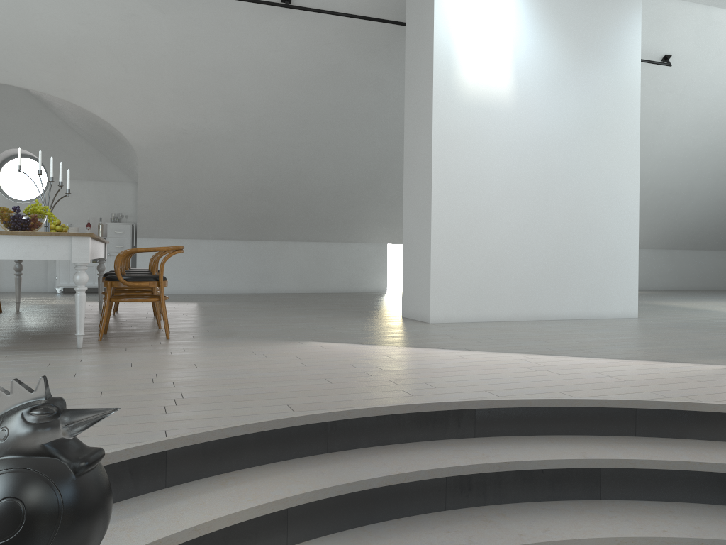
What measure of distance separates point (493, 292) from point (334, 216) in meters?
4.64

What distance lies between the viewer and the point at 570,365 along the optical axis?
3.94m

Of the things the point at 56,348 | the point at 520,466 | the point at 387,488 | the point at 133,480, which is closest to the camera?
the point at 133,480

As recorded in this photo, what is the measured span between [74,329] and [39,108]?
5416mm

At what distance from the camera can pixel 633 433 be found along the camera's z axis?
298 cm

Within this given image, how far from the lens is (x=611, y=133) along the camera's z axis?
711cm

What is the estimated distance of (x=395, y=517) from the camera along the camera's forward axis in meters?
2.42

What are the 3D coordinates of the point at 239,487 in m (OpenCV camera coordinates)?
(-0.44, 0.84, 2.26)

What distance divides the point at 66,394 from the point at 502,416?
2.04 meters

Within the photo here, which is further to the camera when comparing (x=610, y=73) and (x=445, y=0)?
(x=610, y=73)

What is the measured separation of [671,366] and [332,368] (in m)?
2.13

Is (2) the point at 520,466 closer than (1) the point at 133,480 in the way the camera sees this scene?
No

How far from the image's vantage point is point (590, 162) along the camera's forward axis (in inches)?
276

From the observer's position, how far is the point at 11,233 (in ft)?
13.6

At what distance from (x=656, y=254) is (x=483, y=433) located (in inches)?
492

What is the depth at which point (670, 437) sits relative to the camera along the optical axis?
2965mm

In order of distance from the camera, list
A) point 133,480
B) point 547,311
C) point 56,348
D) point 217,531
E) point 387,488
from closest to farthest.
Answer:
point 217,531
point 133,480
point 387,488
point 56,348
point 547,311

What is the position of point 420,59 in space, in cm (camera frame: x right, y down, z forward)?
(61, -204, 661)

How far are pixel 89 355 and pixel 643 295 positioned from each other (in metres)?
10.4

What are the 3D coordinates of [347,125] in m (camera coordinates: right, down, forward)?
(-0.23, -1.85, 9.05)

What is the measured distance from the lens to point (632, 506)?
258cm

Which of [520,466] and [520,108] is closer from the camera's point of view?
[520,466]

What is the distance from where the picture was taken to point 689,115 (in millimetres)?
10377
